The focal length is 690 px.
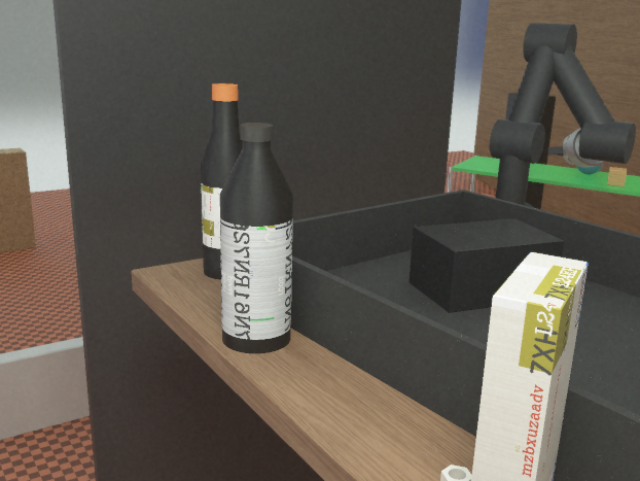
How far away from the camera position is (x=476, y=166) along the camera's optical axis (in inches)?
72.50

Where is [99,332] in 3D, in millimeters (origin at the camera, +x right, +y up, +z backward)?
(-354, -147, -1120)

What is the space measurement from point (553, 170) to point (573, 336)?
4.836 feet

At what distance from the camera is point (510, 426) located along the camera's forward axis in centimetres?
39.5

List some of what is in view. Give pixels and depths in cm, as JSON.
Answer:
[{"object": "bottle", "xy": [256, 247], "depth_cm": 63.7}, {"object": "nut", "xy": [456, 480], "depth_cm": 47.4}, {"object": "box", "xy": [472, 260], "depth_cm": 75.9}]

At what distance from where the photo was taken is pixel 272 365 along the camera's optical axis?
648 millimetres

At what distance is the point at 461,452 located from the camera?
1.714 ft

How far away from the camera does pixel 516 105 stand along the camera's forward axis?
1084mm

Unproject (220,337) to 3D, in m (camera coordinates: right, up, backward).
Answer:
(-0.100, -0.098, -0.702)

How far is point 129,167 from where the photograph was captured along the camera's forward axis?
107.4 centimetres

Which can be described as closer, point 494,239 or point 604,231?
point 494,239

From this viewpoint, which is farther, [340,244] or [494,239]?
[340,244]

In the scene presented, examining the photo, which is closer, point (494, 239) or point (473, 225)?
point (494, 239)

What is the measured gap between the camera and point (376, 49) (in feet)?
4.142

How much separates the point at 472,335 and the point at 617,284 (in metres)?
0.252

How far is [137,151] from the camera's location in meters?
1.075

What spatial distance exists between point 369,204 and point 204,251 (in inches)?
21.76

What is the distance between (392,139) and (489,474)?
988mm
